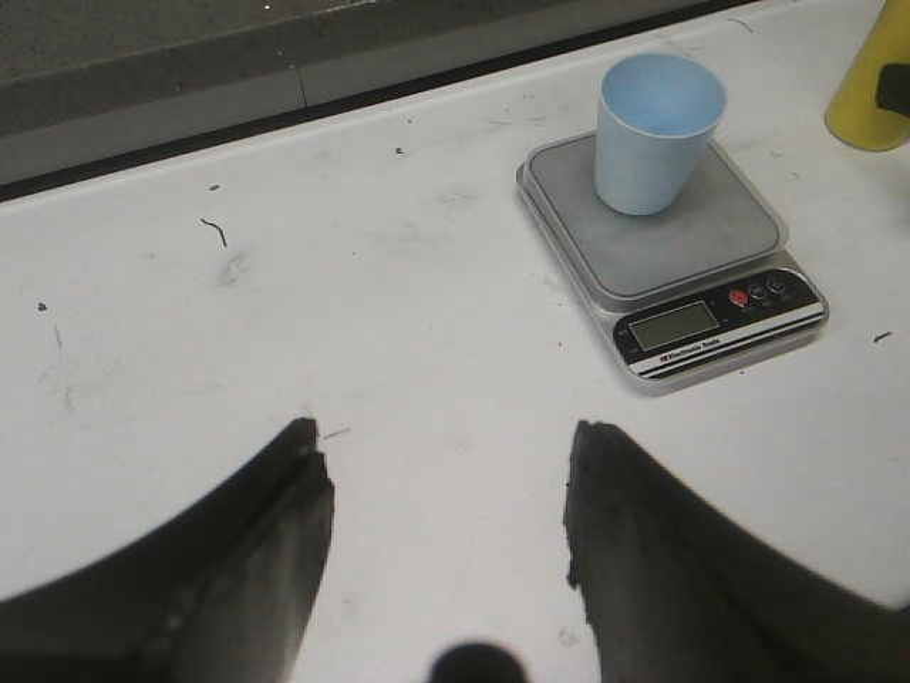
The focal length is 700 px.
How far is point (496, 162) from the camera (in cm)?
55.9
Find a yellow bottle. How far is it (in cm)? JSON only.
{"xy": [873, 128], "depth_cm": 54.5}
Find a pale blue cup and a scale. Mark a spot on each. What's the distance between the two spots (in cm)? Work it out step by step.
Pale blue cup: at (661, 103), depth: about 46.0 cm
Scale: at (693, 292), depth: about 45.9 cm
Difference in the image plane: about 12.6 cm
Depth difference = 46.0 - 45.9 = 0.1 cm
Total distance = sqrt(difference in the image plane^2 + depth difference^2) = sqrt(12.6^2 + 0.1^2) = 12.6 cm
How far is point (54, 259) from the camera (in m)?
0.504
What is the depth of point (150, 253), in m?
0.507
